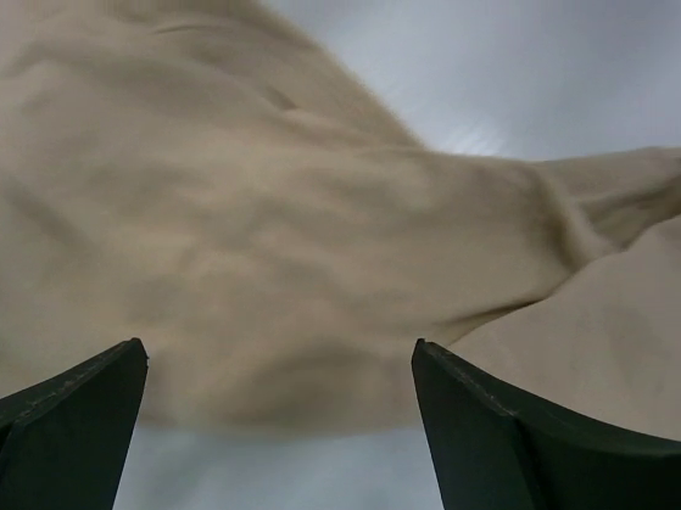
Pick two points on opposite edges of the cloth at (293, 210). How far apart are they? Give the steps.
Actual size: about 17.1 cm
Edge pixels: (293, 28), (293, 432)
Size in pixels = 432 - 28 = 404 px
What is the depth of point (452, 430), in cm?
11.3
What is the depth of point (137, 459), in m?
0.22
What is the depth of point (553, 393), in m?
0.17
